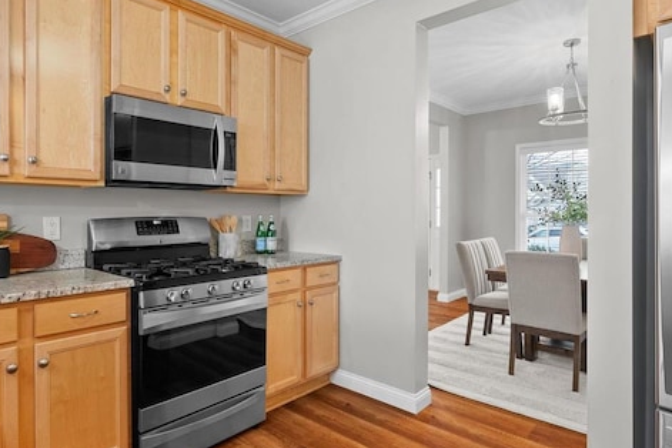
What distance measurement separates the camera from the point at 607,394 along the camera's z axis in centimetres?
139

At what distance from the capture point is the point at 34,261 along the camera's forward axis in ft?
6.78

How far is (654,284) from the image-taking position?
147cm

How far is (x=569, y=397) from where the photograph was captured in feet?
9.82

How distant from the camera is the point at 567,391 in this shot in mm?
3082

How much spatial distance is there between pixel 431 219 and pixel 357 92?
3.53m

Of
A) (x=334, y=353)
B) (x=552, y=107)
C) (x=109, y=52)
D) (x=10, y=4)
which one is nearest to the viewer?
(x=10, y=4)

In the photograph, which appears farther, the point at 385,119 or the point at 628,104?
the point at 385,119

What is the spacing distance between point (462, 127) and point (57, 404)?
5956 millimetres

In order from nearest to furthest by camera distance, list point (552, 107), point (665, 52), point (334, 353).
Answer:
1. point (665, 52)
2. point (334, 353)
3. point (552, 107)

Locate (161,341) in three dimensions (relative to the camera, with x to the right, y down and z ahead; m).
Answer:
(-0.81, 0.55, 1.98)

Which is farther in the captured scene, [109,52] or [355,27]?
[355,27]

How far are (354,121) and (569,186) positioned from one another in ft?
12.6

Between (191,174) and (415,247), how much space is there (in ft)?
4.61

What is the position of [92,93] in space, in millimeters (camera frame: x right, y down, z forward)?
(-1199, -641, 2062)

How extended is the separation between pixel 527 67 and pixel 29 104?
14.5ft

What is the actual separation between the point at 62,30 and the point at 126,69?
32 centimetres

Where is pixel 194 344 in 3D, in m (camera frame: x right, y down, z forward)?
(-0.70, 0.60, 2.13)

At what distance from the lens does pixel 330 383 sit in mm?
3149

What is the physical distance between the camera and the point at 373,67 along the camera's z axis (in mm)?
2918

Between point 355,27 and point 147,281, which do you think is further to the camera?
point 355,27

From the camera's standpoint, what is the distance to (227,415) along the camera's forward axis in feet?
7.50

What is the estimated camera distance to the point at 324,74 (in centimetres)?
319
